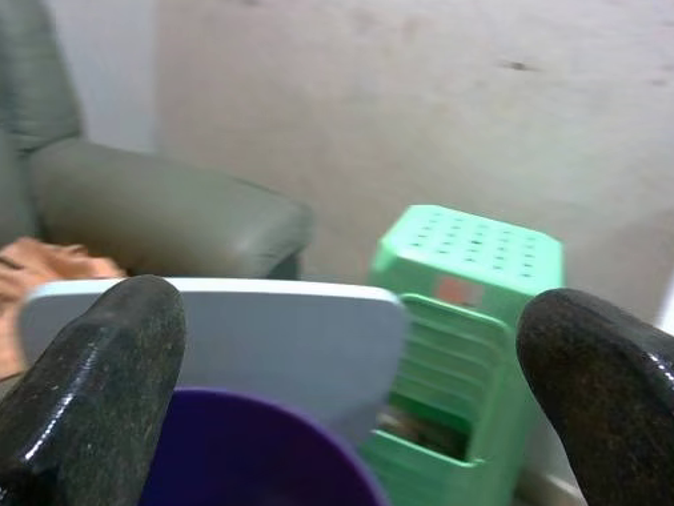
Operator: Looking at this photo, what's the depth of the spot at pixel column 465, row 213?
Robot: about 41.0 inches
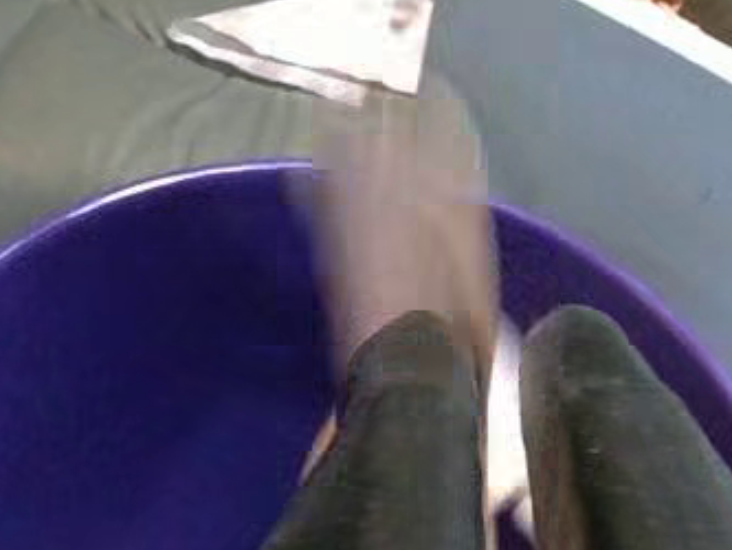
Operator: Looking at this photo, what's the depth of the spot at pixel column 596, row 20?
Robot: about 15.1 inches
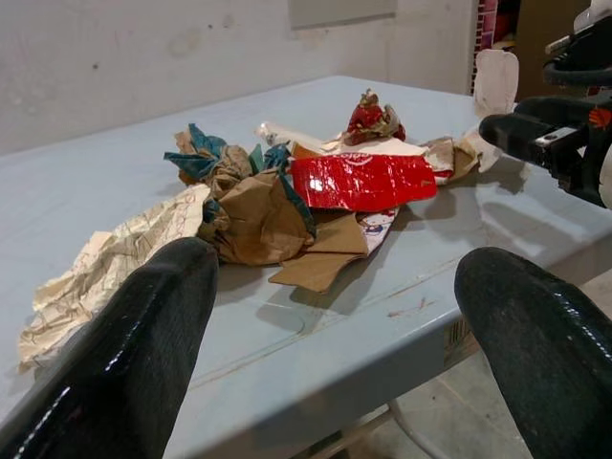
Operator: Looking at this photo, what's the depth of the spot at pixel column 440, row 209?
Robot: about 12.5 inches
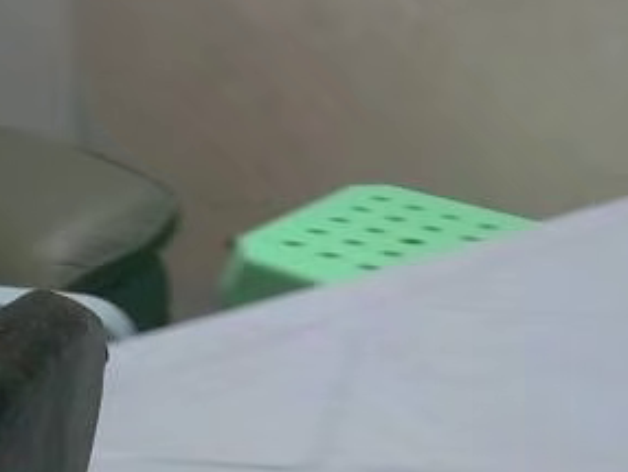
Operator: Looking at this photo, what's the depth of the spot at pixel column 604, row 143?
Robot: about 34.3 inches
